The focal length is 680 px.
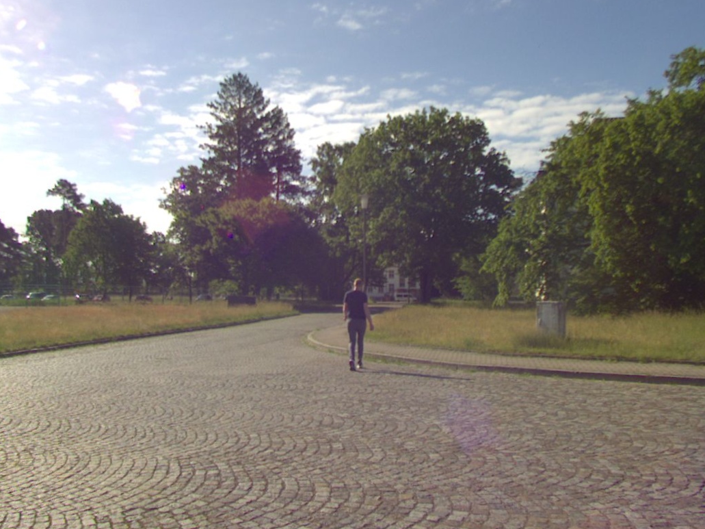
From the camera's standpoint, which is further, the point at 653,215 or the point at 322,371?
the point at 653,215

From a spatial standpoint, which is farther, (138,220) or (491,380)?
(138,220)

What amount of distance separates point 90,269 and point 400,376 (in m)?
67.2

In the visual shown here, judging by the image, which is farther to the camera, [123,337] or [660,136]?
[660,136]

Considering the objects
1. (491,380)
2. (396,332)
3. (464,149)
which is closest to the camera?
(491,380)

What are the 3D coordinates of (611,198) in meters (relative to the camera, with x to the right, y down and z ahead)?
(10.90, -2.73, 30.50)

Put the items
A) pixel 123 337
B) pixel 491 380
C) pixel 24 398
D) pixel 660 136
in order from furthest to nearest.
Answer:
pixel 660 136 > pixel 123 337 > pixel 491 380 > pixel 24 398

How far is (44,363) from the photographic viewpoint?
16.4 m

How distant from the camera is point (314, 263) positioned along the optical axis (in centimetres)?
7280

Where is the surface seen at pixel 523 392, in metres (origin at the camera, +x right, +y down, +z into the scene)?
(2.71, 2.00, 11.29)

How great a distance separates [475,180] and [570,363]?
53.5m

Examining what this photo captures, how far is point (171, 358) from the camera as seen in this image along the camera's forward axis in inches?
682

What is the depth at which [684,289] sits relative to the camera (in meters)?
32.8

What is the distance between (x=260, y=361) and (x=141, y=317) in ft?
59.4

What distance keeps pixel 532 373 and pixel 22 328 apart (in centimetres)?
1768

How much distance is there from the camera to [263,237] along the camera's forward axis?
2607 inches

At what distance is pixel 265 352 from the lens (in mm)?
19800

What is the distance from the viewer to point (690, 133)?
33.6 m

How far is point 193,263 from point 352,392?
192ft

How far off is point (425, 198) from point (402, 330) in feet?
123

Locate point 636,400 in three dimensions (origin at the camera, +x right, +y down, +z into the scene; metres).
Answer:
(4.12, 1.94, 10.50)

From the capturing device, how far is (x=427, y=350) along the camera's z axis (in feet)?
61.5

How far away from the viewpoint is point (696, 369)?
13772 millimetres
